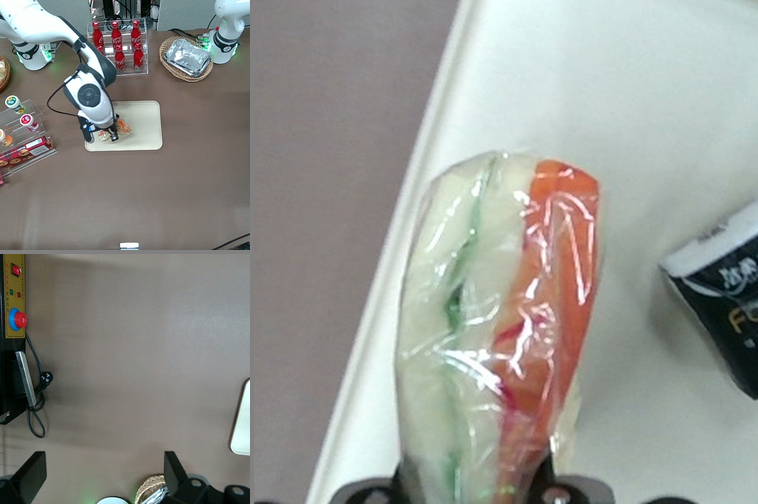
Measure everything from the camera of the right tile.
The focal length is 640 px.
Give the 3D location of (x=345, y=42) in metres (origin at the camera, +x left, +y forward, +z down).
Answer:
(0.069, 0.270, -0.090)

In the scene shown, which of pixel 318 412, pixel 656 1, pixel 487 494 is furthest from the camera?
pixel 318 412

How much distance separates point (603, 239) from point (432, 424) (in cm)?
18.0

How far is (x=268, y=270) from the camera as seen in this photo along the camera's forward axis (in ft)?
0.979

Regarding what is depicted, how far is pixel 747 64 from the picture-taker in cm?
26.9

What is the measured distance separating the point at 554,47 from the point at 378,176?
0.097 meters

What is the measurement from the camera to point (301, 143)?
0.926ft

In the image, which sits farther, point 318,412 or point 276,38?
point 318,412

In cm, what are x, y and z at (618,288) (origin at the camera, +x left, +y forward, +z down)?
(-5.3, 29.8, 1.7)

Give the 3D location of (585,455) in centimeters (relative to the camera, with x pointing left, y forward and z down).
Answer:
(-4.0, 32.2, 10.2)

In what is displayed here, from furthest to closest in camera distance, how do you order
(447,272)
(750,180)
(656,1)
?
(750,180) > (656,1) > (447,272)

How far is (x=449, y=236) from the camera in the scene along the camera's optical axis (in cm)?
14.4

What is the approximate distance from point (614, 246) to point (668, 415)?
0.093m

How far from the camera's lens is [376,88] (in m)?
0.275

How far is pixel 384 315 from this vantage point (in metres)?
0.302

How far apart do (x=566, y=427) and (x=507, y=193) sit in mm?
54

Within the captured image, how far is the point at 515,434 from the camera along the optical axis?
124 millimetres

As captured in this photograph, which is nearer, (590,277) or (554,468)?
(554,468)

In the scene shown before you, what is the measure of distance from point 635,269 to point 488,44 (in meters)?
0.121

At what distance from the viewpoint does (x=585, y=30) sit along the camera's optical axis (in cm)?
26.6

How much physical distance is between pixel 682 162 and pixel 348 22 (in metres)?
0.158

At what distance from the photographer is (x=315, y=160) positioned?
0.932ft

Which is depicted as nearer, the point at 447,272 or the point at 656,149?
the point at 447,272
